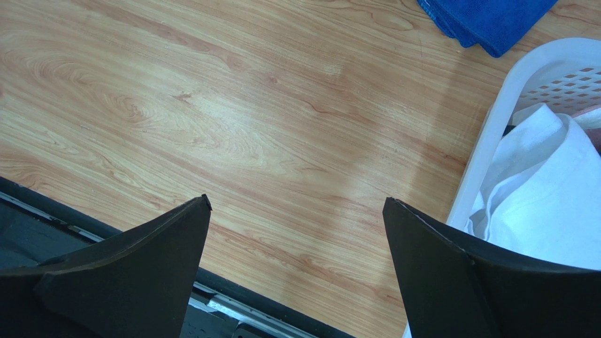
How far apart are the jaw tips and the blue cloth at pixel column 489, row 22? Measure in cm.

26.4 centimeters

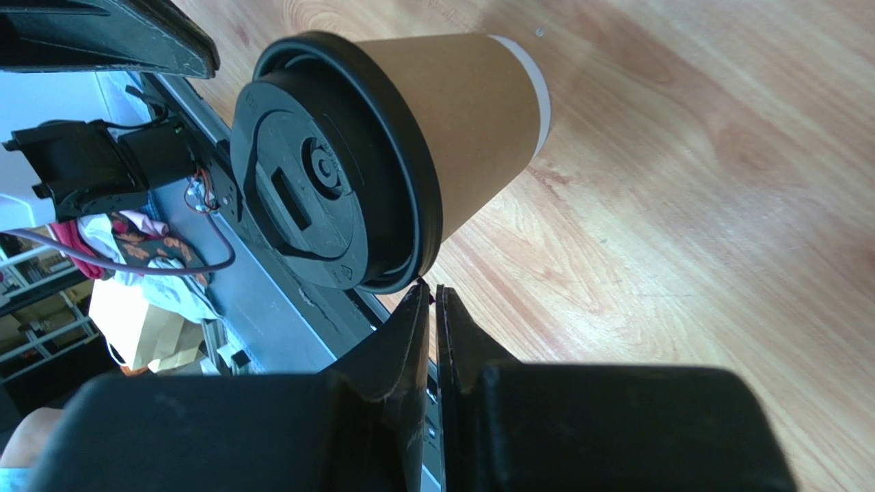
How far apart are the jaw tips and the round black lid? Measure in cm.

5.6 centimeters

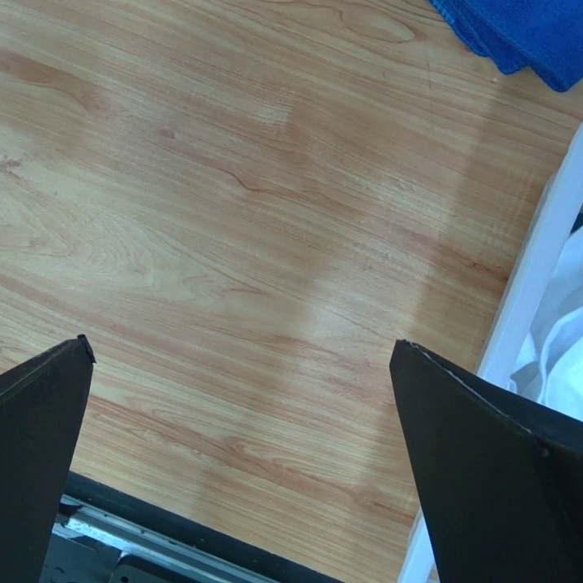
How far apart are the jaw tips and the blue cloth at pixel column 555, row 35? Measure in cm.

24.9 centimeters

